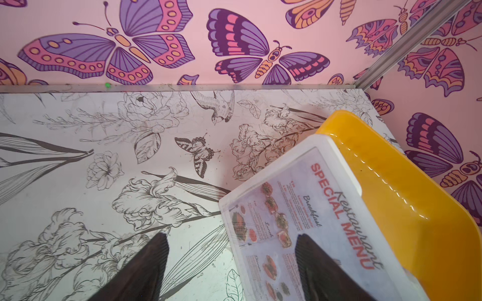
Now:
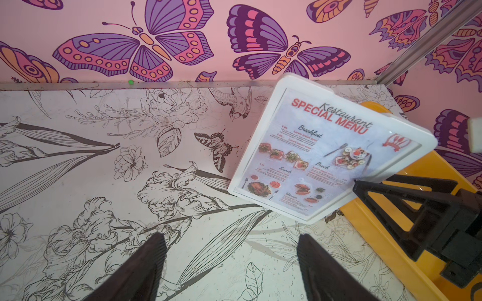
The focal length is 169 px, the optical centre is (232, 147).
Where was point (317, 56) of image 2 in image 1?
[298, 61]
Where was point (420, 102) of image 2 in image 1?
[394, 106]
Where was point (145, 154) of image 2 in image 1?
[121, 160]
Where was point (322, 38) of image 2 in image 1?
[302, 44]
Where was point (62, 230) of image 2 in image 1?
[25, 246]
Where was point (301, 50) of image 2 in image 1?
[282, 54]
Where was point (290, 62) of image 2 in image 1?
[272, 66]
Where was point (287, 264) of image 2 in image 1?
hidden
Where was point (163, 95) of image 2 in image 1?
[142, 99]
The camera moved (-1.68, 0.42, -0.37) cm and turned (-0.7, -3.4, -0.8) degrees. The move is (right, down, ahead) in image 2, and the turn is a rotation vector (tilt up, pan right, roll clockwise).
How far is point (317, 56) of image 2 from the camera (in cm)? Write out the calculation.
Same point in image 1: (298, 61)
Lens distortion: small, but non-square pixels can throw off triangulation
Depth ≈ 45.7 cm
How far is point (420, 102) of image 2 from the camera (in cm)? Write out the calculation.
Same point in image 1: (394, 106)
Lens distortion: small
With the camera's turn undone = (394, 106) rotated by (0.7, 3.4, 0.8) degrees = (416, 104)
Shift in x = 416 - 420 = -4 px, too small to triangulate
Depth ≈ 50.8 cm
